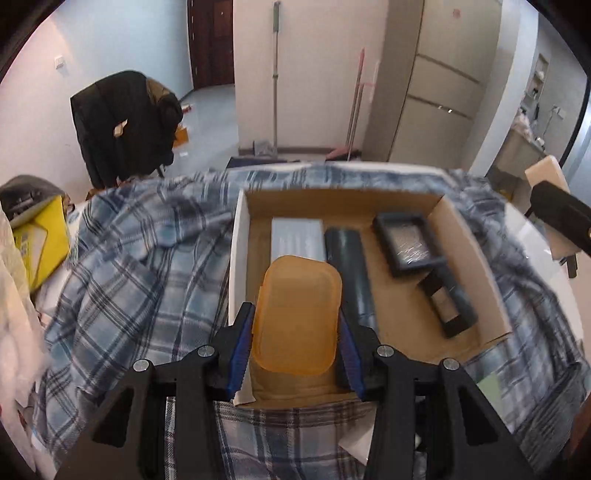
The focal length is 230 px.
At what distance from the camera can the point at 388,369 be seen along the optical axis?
6.6cm

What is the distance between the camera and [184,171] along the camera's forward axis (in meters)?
1.516

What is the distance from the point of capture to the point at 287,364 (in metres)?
0.097

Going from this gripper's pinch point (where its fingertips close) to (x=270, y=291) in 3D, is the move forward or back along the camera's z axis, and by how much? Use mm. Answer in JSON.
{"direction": "back", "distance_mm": 19}

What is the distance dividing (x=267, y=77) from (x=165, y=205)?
1.374 metres

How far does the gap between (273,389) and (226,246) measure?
13.7 centimetres

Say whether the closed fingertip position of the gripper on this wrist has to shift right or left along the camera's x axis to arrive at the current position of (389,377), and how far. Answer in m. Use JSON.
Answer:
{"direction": "right", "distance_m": 0.032}

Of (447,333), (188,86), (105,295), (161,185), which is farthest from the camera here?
(188,86)

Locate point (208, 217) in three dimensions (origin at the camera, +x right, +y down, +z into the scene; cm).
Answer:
(-9.2, -3.4, 22.7)

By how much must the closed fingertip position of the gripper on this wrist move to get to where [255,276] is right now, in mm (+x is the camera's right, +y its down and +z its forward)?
(-35, -11, 66)

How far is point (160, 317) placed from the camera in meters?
0.170

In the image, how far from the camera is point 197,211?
230 millimetres

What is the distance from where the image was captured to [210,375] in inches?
2.63

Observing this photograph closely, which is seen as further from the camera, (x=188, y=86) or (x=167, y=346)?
(x=188, y=86)

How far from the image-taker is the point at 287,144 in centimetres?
154.4

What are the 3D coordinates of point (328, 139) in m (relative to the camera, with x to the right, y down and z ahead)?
(0.242, -0.806, 1.521)

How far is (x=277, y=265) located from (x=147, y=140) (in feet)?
4.155

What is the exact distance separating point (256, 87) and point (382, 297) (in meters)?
1.509

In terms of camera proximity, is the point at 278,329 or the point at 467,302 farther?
the point at 467,302

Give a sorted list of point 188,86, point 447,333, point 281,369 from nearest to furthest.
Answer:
point 281,369, point 447,333, point 188,86

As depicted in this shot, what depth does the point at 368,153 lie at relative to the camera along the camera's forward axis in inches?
58.88

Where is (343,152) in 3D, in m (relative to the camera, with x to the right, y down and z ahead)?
(0.326, -0.653, 1.406)

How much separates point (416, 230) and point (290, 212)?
0.473ft

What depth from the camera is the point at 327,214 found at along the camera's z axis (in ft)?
0.780

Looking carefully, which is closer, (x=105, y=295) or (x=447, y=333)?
(x=105, y=295)

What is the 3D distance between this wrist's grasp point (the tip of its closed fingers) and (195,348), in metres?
0.082

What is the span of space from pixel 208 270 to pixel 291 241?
79 mm
